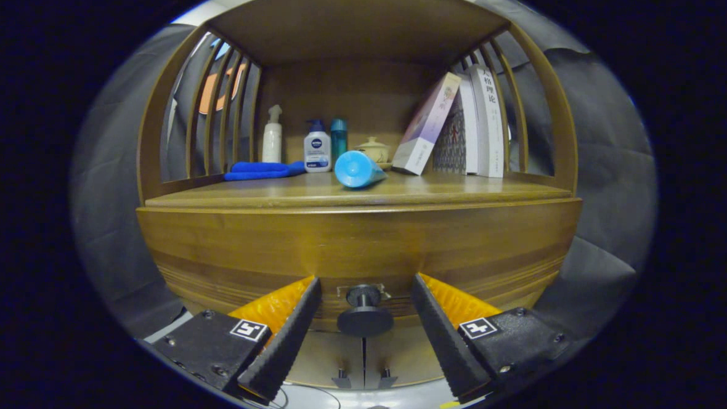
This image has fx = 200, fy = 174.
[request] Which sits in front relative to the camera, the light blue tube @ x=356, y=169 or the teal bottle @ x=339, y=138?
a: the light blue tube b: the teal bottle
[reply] a
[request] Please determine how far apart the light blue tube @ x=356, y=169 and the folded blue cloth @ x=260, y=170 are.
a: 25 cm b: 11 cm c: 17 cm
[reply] a
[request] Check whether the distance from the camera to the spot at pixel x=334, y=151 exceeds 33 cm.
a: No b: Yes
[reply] b
